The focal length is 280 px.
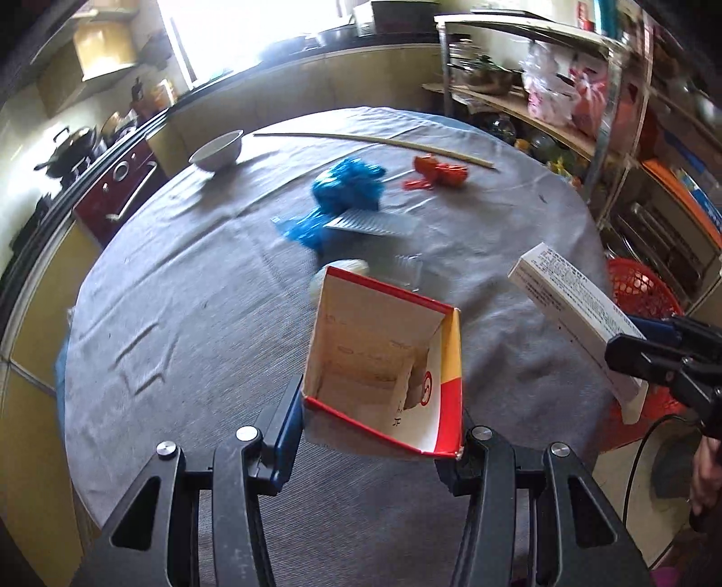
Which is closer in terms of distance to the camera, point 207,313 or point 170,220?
point 207,313

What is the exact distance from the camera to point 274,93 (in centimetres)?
104.5

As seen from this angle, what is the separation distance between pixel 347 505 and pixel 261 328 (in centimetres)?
15.9

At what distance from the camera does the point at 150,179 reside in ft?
2.450

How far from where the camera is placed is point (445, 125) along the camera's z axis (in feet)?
1.378

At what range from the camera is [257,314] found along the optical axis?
0.238 meters

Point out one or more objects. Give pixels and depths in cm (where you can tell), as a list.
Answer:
- tissue wad [338, 271]
- metal shelf rack [609, 113]
- red wrapper [437, 174]: 29.4 cm
- long stick [382, 141]: 39.4 cm
- crumpled blue bag [347, 185]: 23.9 cm
- grey-clothed round table [180, 316]: 25.5 cm

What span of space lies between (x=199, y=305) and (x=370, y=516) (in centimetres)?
25.1

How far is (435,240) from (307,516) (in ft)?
0.835

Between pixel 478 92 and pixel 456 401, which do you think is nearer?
pixel 456 401

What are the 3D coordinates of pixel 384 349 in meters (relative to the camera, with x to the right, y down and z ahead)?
(0.010, 0.016, 0.111)

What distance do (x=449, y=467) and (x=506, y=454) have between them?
1.8 cm

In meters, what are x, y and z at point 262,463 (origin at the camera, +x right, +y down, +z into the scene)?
(-0.028, 0.044, 0.068)

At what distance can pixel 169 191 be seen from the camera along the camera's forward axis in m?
0.480

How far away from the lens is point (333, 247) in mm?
269

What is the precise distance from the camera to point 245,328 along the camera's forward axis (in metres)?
0.233

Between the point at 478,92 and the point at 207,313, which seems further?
the point at 478,92

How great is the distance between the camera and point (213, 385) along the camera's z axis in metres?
0.206
